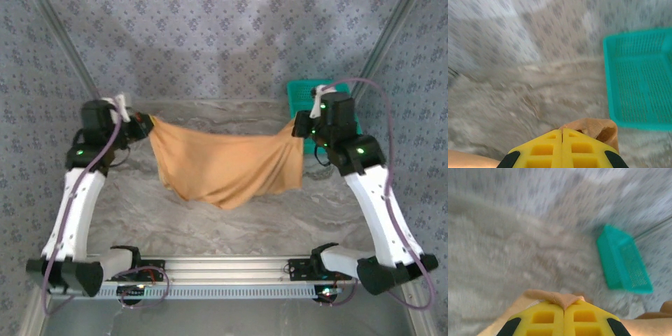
Quick check: how far is the t-shirt at pixel column 560, row 299 from the surface at column 530, row 237 (millimetres)?
=> 473 millimetres
Quick check: how far is the basket at pixel column 623, row 260 from the surface at column 535, row 177 (millimetres)?
=> 669 millimetres
Quick check: how far is the surface at column 483, row 196 from the surface at column 522, row 231 (millimetres)?
=> 183 millimetres
Quick check: how far is the surface at column 661, row 280 from the surface at column 583, row 302 (millimetres)?
=> 872 millimetres
Measured from the camera, is the surface at column 612, row 190 farther than the basket at pixel column 623, row 260? Write 1 for yes and 0 for no.
=> 0
